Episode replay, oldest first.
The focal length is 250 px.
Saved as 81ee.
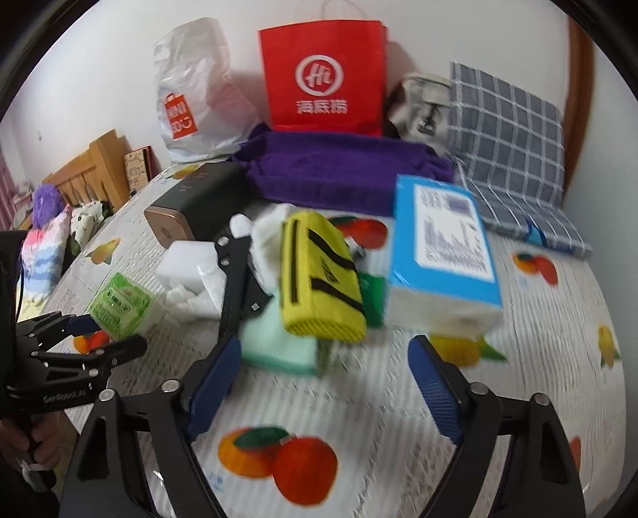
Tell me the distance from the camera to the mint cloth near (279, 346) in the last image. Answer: about 16.0 centimetres
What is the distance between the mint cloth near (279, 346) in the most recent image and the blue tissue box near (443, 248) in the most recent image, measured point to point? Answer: about 14.0 centimetres
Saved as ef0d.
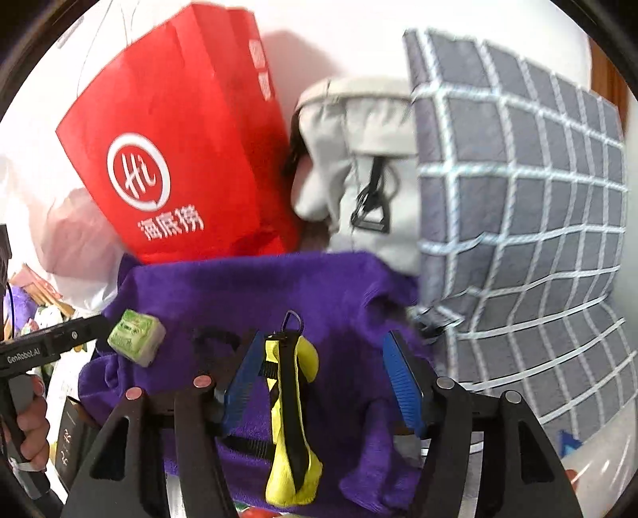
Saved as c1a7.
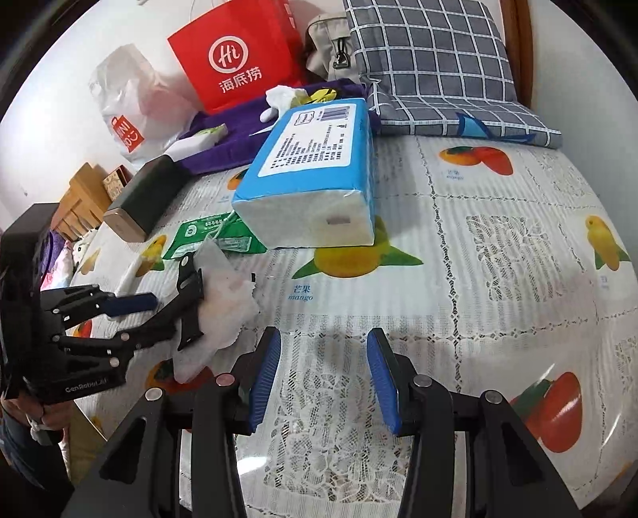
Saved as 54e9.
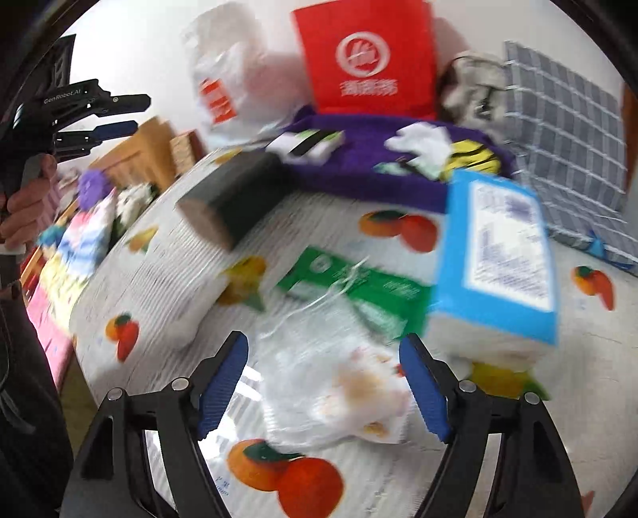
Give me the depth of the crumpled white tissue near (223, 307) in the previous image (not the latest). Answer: about 16.8 centimetres
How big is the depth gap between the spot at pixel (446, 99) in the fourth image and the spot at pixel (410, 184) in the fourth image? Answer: about 7.5 centimetres
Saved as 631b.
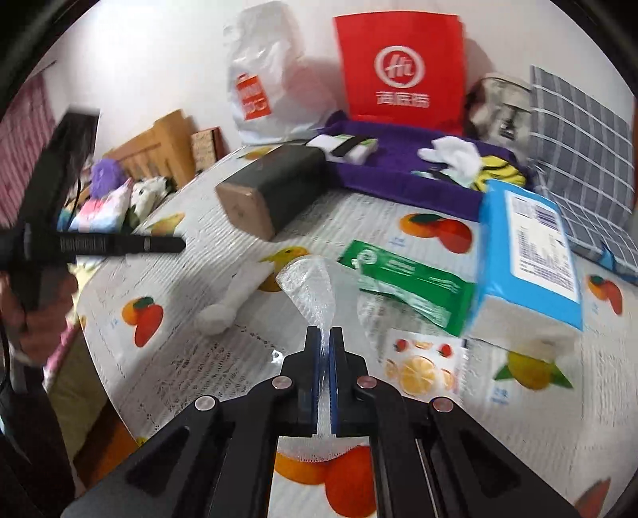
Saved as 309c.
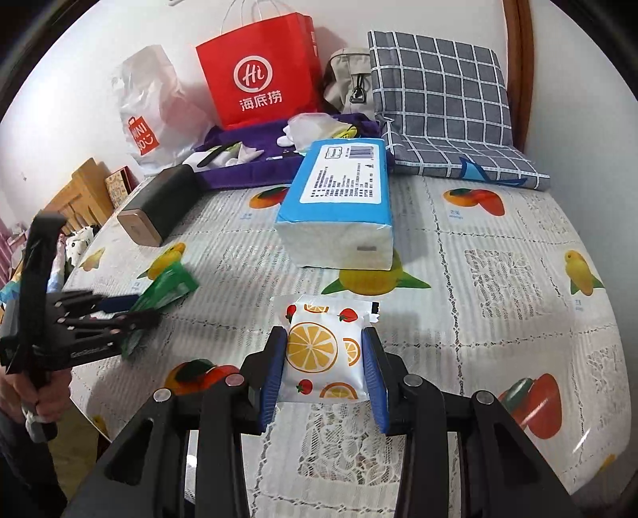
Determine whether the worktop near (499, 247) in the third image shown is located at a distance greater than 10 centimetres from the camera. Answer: yes
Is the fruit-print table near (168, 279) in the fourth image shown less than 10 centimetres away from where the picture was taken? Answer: no
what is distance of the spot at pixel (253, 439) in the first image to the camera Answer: about 13.7 centimetres
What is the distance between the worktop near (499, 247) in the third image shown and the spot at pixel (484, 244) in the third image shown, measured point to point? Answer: about 1.2 centimetres
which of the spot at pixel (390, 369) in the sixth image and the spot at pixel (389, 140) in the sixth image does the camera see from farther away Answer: the spot at pixel (389, 140) in the sixth image
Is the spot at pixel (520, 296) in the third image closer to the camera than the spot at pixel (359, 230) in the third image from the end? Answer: yes
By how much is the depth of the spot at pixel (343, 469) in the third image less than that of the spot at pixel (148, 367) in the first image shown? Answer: 7.1 centimetres
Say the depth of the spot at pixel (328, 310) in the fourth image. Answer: about 19.5 centimetres
